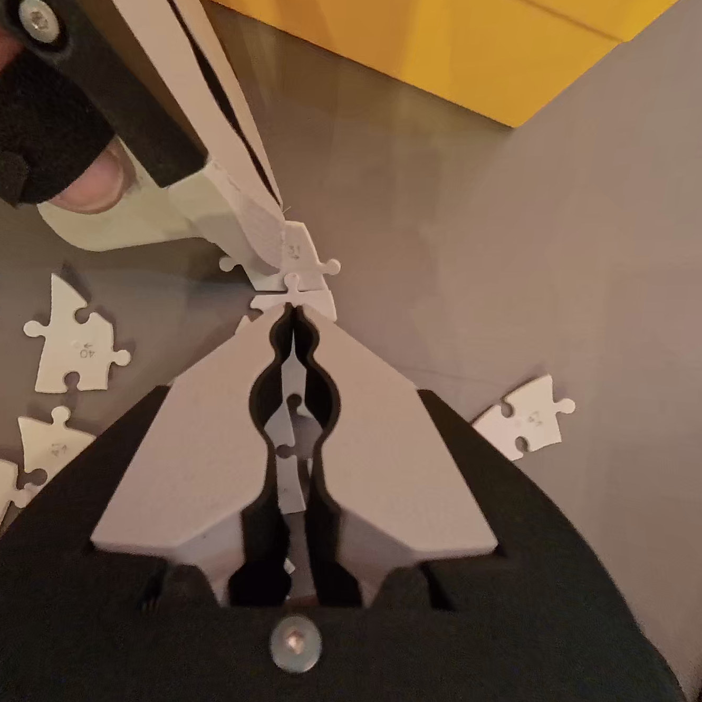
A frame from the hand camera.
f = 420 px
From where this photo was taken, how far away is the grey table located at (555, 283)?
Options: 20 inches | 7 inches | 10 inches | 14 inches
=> 7 inches
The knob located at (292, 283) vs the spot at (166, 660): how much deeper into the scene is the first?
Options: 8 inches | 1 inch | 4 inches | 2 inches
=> 4 inches
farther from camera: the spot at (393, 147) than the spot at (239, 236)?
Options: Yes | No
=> Yes
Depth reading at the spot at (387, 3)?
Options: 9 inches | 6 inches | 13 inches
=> 6 inches
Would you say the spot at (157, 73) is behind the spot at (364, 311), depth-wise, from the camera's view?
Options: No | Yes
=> No
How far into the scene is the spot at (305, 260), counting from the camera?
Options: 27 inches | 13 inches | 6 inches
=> 6 inches
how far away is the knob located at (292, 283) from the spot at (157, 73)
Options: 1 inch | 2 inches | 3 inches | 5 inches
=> 3 inches
